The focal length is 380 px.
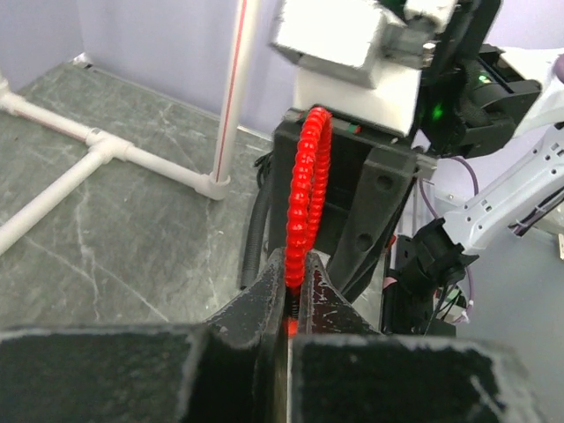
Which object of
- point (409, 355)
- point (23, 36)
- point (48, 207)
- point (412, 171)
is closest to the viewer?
point (409, 355)

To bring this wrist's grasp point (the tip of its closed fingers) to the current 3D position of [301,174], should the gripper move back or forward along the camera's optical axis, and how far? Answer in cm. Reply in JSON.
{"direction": "back", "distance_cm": 4.0}

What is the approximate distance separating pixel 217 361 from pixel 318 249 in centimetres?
20.1

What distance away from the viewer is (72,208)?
1.905 feet

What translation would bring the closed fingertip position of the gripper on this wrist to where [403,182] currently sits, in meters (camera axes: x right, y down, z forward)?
(0.046, -0.031, 0.015)

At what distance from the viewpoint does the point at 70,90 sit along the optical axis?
738mm

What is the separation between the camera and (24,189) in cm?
58.1

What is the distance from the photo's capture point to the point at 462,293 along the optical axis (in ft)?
2.094

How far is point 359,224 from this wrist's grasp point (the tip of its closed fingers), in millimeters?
47

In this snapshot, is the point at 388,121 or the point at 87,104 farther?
the point at 87,104

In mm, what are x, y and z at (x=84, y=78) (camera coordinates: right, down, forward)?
(-379, -256, 768)

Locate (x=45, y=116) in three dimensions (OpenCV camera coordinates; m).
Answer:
(-0.382, -0.154, 0.650)

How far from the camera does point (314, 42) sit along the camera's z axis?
0.140 metres

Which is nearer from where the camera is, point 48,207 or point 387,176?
point 387,176

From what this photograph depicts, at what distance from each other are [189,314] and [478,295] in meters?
0.503

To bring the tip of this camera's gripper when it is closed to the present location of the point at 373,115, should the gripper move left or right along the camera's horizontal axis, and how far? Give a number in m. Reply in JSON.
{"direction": "right", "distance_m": 0.036}

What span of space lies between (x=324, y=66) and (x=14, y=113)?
681mm

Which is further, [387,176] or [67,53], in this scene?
[67,53]

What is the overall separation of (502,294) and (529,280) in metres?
0.096

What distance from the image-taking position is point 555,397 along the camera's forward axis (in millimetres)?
566

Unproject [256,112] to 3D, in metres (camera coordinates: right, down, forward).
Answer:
(-0.053, -0.211, 0.822)

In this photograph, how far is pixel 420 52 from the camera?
13.6cm

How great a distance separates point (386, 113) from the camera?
174 millimetres

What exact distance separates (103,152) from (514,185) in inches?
23.82

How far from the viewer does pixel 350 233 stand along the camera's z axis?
0.186 meters

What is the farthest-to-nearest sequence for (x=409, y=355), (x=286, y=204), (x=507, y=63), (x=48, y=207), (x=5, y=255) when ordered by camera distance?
1. (x=48, y=207)
2. (x=5, y=255)
3. (x=507, y=63)
4. (x=286, y=204)
5. (x=409, y=355)

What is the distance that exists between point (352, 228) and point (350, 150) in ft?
0.125
